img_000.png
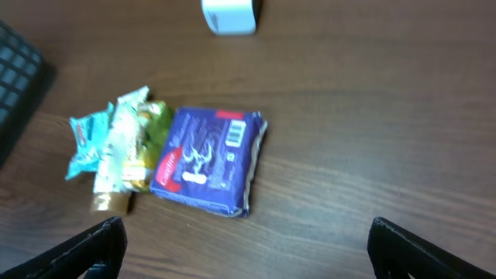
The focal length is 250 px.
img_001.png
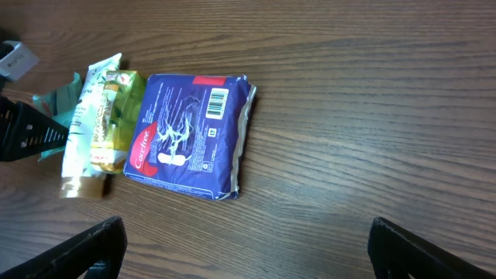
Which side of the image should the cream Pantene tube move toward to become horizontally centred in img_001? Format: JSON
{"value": "right"}

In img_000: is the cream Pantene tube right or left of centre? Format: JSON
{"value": "left"}

